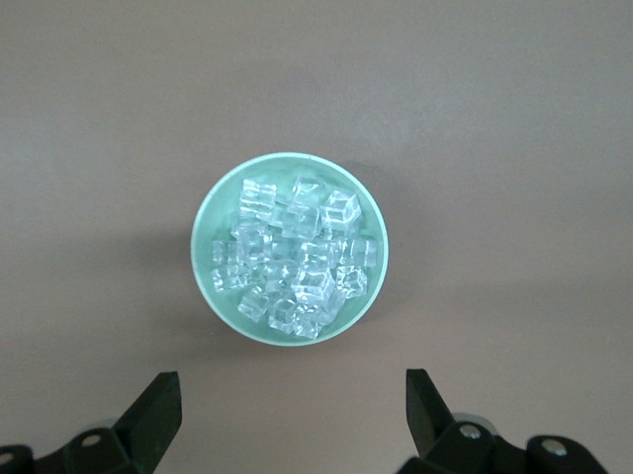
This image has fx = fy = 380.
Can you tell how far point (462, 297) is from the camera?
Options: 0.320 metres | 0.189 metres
0.320 metres
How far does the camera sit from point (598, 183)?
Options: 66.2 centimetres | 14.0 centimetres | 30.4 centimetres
30.4 centimetres
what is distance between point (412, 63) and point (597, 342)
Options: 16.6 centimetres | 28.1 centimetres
28.1 centimetres
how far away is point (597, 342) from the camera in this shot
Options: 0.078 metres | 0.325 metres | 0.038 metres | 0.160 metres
0.325 metres
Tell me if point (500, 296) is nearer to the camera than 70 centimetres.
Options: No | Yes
Yes
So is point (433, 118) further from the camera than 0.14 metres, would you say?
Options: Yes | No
Yes
